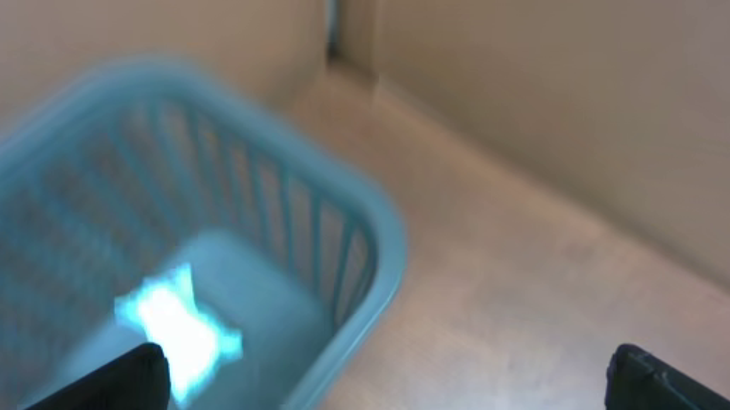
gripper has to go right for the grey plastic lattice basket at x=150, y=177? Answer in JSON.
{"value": false}

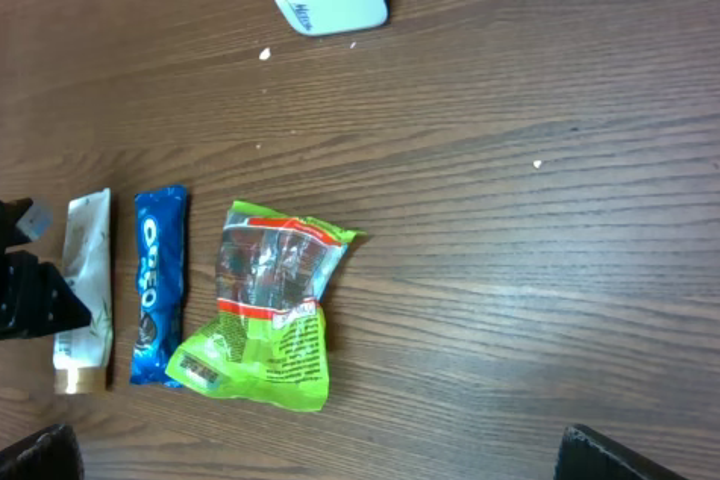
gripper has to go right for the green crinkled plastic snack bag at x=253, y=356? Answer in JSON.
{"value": false}

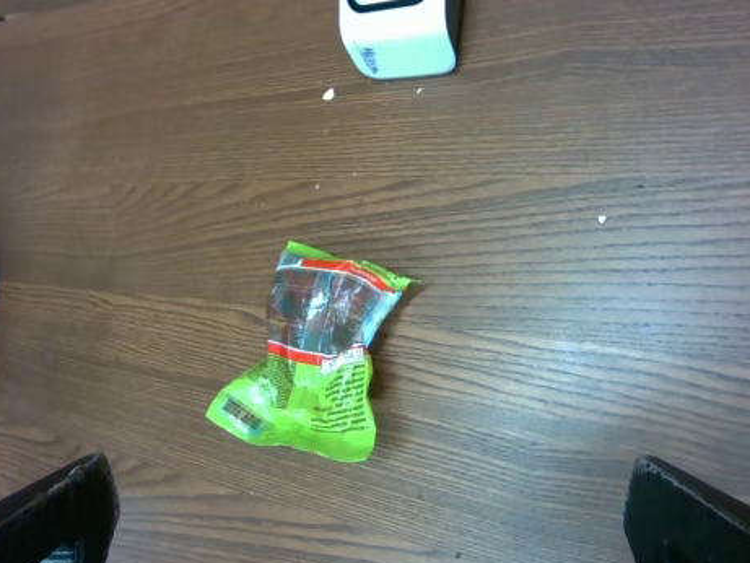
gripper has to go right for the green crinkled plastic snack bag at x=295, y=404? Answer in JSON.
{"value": false}

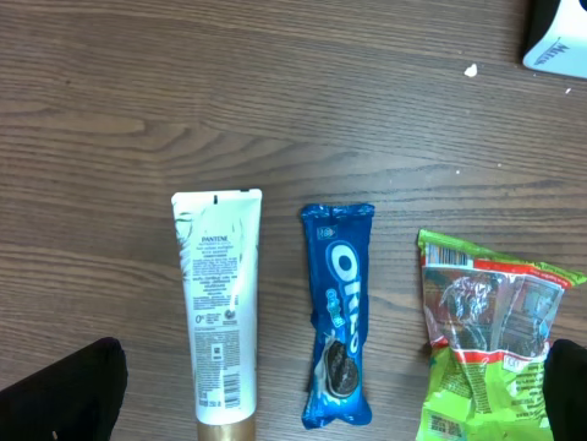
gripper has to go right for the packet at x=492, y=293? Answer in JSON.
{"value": true}

